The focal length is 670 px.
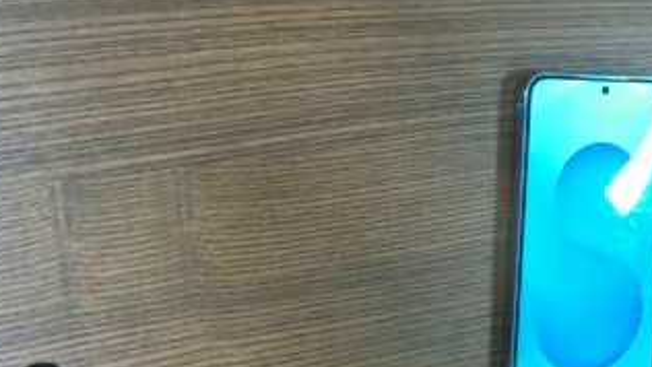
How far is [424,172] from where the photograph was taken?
0.243 meters

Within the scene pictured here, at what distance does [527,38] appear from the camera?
0.247m

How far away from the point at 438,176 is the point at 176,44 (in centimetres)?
10.2

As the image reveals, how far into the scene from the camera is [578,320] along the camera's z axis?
10.18 inches

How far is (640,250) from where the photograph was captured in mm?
261

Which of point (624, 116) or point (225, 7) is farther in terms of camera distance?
point (624, 116)

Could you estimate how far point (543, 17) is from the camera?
9.73 inches

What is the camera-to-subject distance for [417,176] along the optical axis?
0.243 m

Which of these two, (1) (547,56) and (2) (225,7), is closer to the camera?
(2) (225,7)

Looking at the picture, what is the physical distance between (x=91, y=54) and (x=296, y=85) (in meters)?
0.064

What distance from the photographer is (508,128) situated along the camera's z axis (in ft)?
0.818

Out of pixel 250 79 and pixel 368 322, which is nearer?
pixel 250 79

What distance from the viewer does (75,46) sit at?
0.210 metres

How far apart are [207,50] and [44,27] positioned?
0.047 metres

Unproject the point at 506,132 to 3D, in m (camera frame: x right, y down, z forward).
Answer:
(0.069, -0.019, 0.249)

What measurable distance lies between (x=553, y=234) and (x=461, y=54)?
78mm

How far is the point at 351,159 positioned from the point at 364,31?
4.5 cm

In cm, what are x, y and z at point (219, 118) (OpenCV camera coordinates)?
(-3.4, -2.1, 22.3)

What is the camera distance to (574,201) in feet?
0.825

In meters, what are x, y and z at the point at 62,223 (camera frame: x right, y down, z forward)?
(-0.080, 0.012, 0.216)

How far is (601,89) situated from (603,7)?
3.5cm
